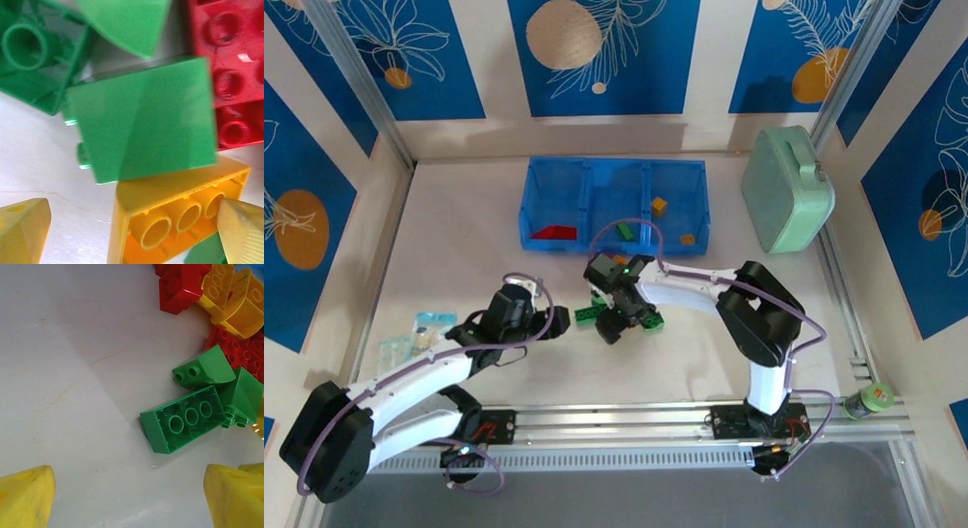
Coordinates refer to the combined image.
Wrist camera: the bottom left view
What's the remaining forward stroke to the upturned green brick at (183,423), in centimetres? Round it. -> 6
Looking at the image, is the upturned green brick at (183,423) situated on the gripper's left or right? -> right
